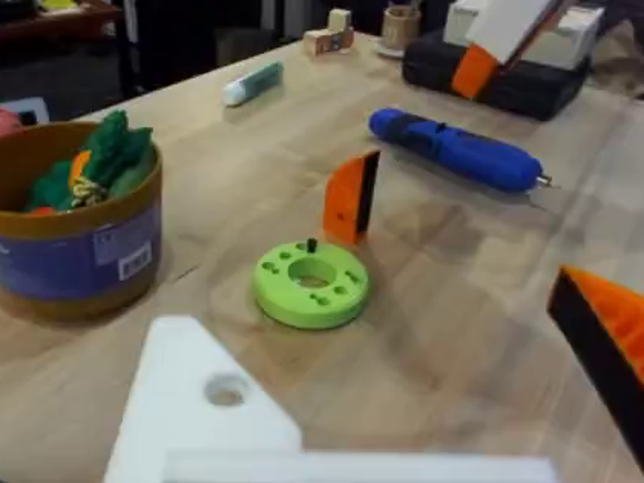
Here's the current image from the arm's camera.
Q1. At what distance from the camera does the spot at pixel (364, 181) appear (mm)?
A1. 479 millimeters

Q2. I want to know how far the spot at pixel (154, 97) is from the camera. (Unit: mm)
A2. 751 millimeters

Q3. Please compute the straight-line distance between the spot at pixel (580, 402) and the spot at pixel (154, 97). (Unit: mm)
A3. 626 millimeters

Q4. depth of the spot at pixel (496, 402)
(Unit: mm)
A4. 366 millimeters

Q5. I want to know how far the spot at pixel (368, 327) is from the camera. (Unit: mm)
A5. 415 millimeters

Q6. distance from the spot at pixel (368, 327) to the spot at pixel (364, 181) (mm)?
A6. 131 millimeters

Q7. The spot at pixel (496, 402) is how far from the spot at pixel (384, 379) (mm)?
A7. 73 millimeters

